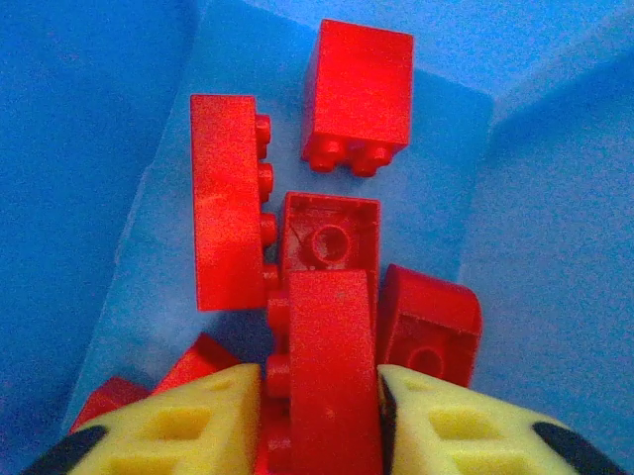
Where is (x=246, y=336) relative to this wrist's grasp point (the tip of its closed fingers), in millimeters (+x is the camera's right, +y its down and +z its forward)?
(-25, 0, 47)

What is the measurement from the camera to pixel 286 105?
5.94 inches

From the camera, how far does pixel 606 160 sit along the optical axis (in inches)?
4.12

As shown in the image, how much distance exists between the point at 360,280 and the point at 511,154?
0.097 metres

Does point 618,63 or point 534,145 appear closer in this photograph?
point 618,63

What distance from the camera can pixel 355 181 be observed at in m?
0.153

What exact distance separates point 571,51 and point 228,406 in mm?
148

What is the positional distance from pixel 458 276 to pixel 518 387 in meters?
0.050

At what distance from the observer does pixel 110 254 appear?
13.0cm

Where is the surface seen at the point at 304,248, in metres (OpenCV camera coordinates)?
(-0.002, 0.003, 0.123)

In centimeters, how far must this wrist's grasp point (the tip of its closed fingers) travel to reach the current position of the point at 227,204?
5.4

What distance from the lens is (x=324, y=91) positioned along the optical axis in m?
0.122

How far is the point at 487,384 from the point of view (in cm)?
12.3

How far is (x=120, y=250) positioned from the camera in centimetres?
13.5

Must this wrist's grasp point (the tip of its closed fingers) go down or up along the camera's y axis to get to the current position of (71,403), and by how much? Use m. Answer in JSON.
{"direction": "down", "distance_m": 0.020}

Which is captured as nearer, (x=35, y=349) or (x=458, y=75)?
(x=35, y=349)

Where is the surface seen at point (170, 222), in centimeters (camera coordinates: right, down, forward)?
(-5.1, -0.6, 13.9)

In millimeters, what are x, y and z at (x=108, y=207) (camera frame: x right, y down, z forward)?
(-64, -10, 122)

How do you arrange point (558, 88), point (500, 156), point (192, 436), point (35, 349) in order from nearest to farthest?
point (192, 436), point (35, 349), point (558, 88), point (500, 156)

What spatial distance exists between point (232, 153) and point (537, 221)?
0.318 feet

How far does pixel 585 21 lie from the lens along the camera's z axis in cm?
11.9

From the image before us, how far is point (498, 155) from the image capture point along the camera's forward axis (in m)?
0.153

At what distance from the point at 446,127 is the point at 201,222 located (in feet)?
0.360

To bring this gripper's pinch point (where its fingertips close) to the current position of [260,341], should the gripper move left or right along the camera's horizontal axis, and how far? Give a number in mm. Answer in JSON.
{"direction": "left", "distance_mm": 20}

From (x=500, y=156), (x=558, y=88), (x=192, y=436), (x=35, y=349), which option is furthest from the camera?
(x=500, y=156)

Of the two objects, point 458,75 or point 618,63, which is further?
point 458,75

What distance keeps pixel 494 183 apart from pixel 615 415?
0.089 metres
